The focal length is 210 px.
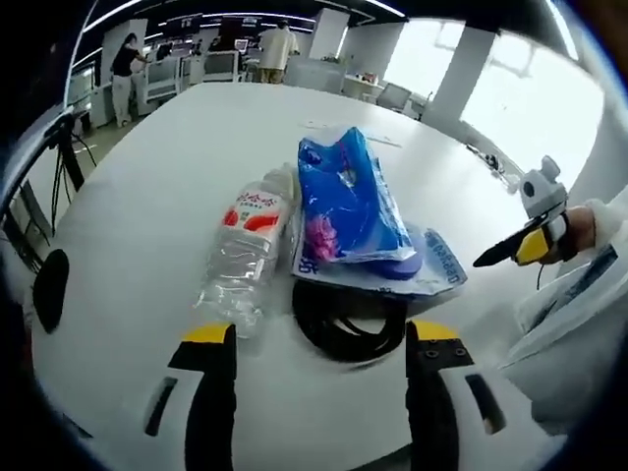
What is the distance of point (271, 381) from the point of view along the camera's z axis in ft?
0.415

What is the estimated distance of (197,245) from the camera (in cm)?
18.7

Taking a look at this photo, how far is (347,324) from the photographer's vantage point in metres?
0.155

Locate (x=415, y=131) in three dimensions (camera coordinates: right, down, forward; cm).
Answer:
(45.0, -46.8, 76.6)

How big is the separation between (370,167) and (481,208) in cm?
47.6

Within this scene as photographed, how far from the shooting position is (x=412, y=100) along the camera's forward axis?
2.328 meters

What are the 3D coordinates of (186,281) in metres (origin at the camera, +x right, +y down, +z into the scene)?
(-0.117, 0.042, 0.160)

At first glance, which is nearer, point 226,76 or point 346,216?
point 346,216

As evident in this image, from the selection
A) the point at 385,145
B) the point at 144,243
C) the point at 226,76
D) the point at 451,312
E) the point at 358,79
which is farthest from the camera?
the point at 358,79

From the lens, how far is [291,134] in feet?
1.302

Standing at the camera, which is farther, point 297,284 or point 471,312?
point 471,312

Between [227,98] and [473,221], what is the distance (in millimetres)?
771

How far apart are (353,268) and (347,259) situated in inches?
0.90

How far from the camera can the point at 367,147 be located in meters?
0.179

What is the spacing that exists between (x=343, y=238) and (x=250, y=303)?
0.276 feet

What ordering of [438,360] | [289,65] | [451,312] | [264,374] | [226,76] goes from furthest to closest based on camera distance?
[226,76] > [289,65] > [451,312] > [264,374] > [438,360]

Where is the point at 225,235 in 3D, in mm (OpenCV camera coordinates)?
(-64, 0, 140)

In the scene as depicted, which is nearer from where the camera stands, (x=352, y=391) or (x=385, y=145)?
(x=352, y=391)

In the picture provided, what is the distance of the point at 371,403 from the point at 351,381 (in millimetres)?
29

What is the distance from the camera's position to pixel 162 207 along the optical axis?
20.3 cm

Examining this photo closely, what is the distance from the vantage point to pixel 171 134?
32.1 cm

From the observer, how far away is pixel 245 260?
13.7 cm

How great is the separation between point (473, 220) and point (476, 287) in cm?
20.6
